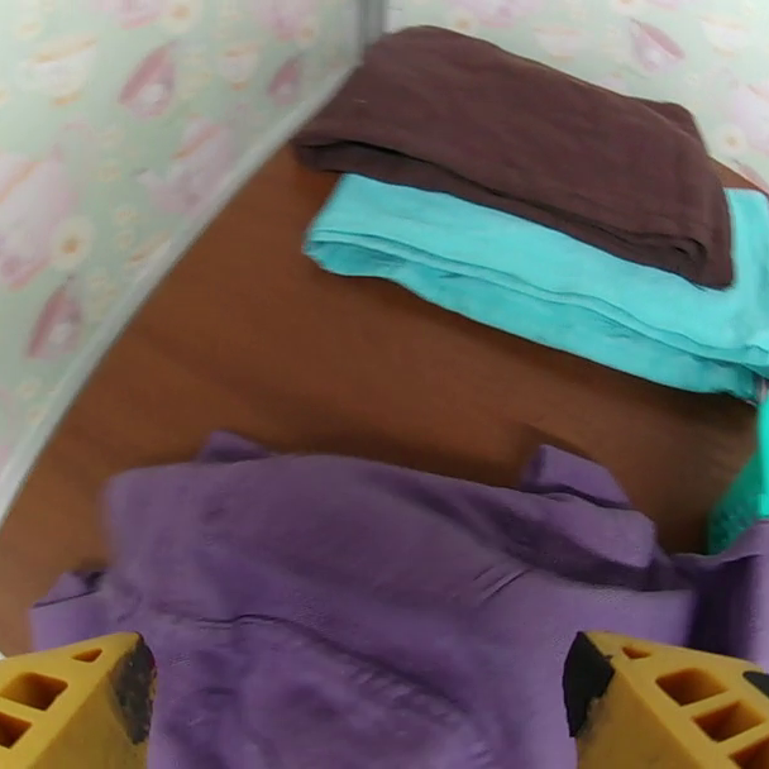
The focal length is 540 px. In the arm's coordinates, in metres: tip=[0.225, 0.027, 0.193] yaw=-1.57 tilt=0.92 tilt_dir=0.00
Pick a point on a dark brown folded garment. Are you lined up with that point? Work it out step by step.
Dark brown folded garment: pixel (519, 138)
Going straight down, the gripper lands at: (370, 645)
Offset right in the image ≈ 0.108 m
Offset up in the image ≈ 0.327 m
Image right, in the arm's axes = (cos(yaw), sin(yaw)) = (cos(-1.57), sin(-1.57)) = (0.001, -1.000)
Image up, in the arm's axes = (-sin(yaw), cos(yaw)) = (1.000, 0.001)
Move = offset right × image right + offset up × image up = 0.108 × (0.001, -1.000) + 0.327 × (1.000, 0.001) = (0.327, -0.108) m
Target = tip + move = (0.225, 0.027) + (0.327, -0.108) = (0.552, -0.081) m
Distance to move = √(0.327² + (-0.108)²) = 0.344 m
Lined up (within 0.02 m)? 0.344 ≥ 0.02, so no
